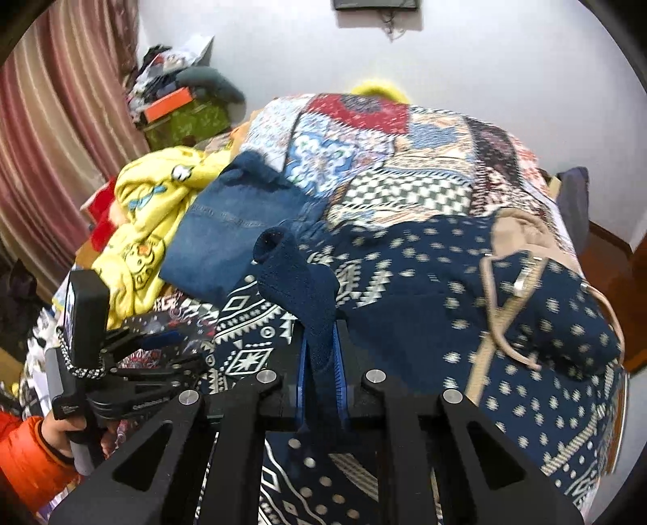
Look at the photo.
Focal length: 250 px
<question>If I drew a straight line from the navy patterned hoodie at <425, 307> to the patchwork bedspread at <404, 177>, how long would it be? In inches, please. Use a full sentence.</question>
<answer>Measured in 3D, the distance from the navy patterned hoodie at <425, 307> to the patchwork bedspread at <404, 177> is 10.2 inches.</answer>
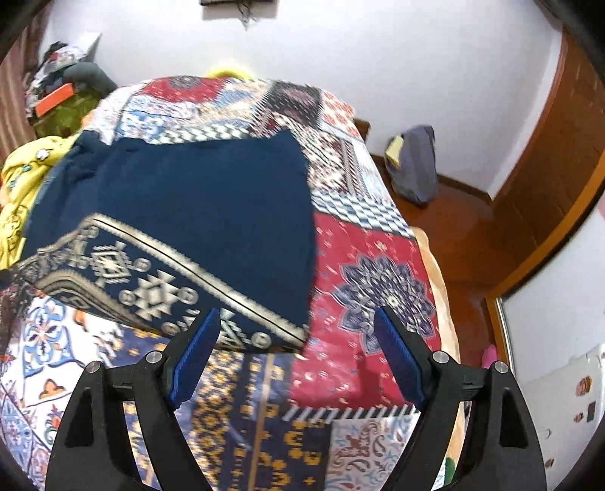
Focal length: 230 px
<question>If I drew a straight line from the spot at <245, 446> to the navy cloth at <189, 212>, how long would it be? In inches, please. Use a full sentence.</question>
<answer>Measured in 3D, the distance from the spot at <245, 446> to the navy cloth at <189, 212> is 7.5 inches.</answer>
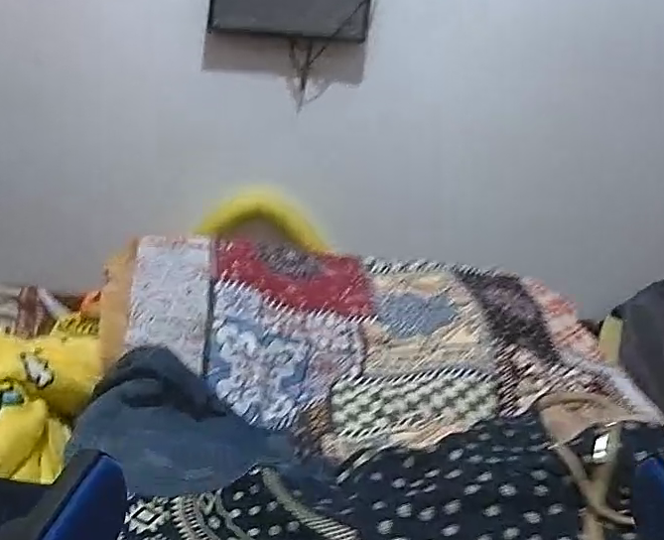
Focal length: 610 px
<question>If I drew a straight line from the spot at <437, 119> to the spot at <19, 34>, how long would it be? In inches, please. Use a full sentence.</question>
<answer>Measured in 3D, the distance from the spot at <437, 119> to the spot at <19, 34> is 45.4 inches.</answer>
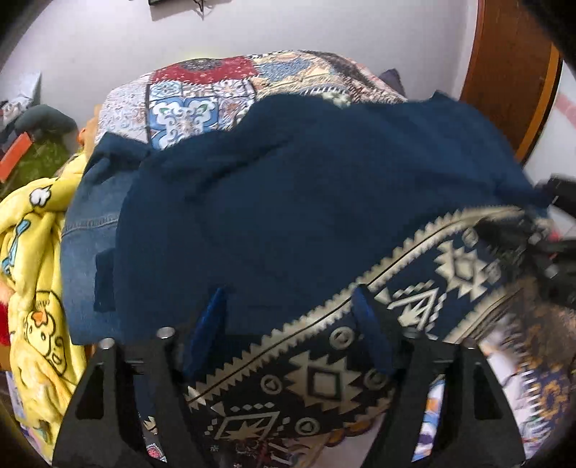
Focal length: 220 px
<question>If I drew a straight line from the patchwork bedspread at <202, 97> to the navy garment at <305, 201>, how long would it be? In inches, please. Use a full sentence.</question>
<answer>Measured in 3D, the distance from the patchwork bedspread at <202, 97> to the navy garment at <305, 201> is 13.7 inches.</answer>
